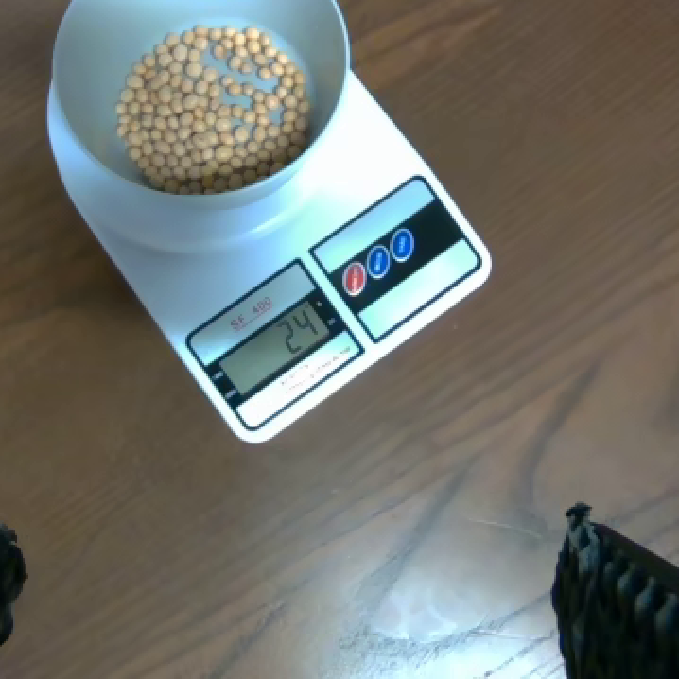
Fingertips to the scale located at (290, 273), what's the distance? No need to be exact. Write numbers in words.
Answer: Two hundred eleven millimetres
